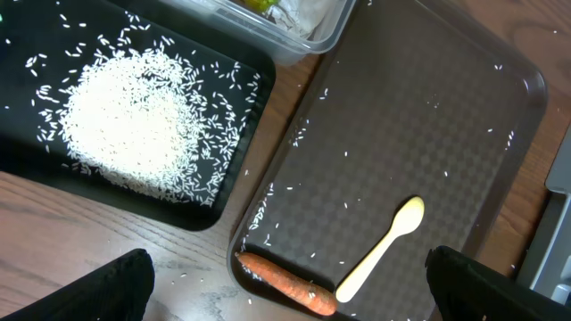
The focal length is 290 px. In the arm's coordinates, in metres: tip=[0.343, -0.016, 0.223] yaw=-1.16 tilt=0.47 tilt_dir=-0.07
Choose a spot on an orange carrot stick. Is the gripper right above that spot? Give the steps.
Orange carrot stick: pixel (308, 293)
Spot straight below the gripper: (237, 182)
Offset right in the picture ≈ 0.077 m
Offset up in the picture ≈ -0.125 m
Picture right, in the arm's axes = (cos(yaw), sin(yaw)) = (cos(-1.16), sin(-1.16)) = (0.399, -0.917)
Picture up, in the arm's axes = (-sin(yaw), cos(yaw)) = (0.917, 0.399)
Move = offset right * picture right + offset up * picture up = 0.077 * (0.399, -0.917) + (-0.125) * (0.917, 0.399) = (-0.084, -0.120) m
New position = tip + move = (0.343, -0.016) + (-0.084, -0.120) = (0.259, -0.136) m
Length of the move = sqrt((-0.084)^2 + (-0.120)^2) = 0.146 m
Lined up (within 0.02 m)? 0.146 >= 0.02, so no
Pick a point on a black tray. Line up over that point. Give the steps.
Black tray: pixel (30, 26)
Spot straight below the gripper: (237, 182)
Offset right in the picture ≈ -0.193 m
Offset up in the picture ≈ 0.151 m
Picture right, in the arm's axes = (cos(yaw), sin(yaw)) = (cos(-1.16), sin(-1.16)) = (0.399, -0.917)
Picture up, in the arm's axes = (-sin(yaw), cos(yaw)) = (0.917, 0.399)
Move = offset right * picture right + offset up * picture up = -0.193 * (0.399, -0.917) + 0.151 * (0.917, 0.399) = (0.061, 0.237) m
New position = tip + move = (0.343, -0.016) + (0.061, 0.237) = (0.404, 0.221) m
Length of the move = sqrt(0.061^2 + 0.237^2) = 0.245 m
Lined up to begin with (within 0.02 m)? 0.245 >= 0.02, so no
